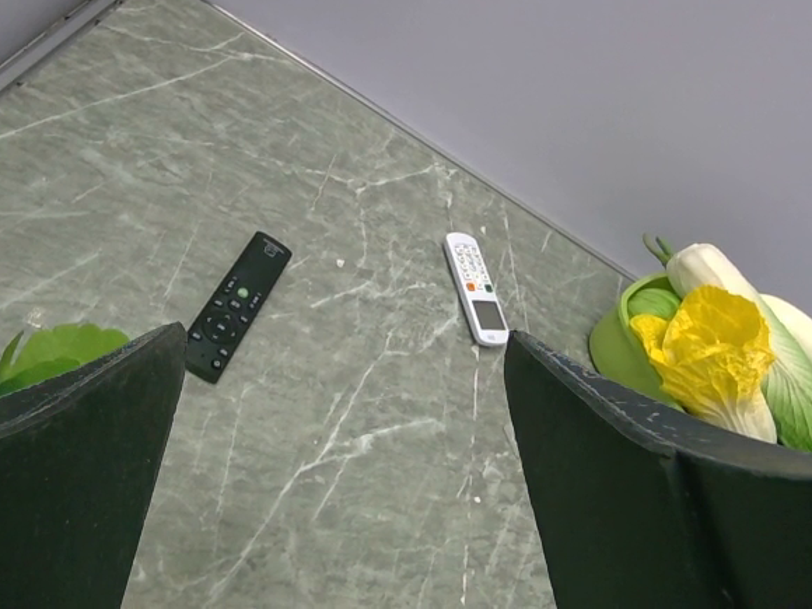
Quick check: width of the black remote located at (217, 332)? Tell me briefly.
3.9 centimetres or so.
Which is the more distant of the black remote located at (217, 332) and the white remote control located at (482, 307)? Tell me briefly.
the white remote control
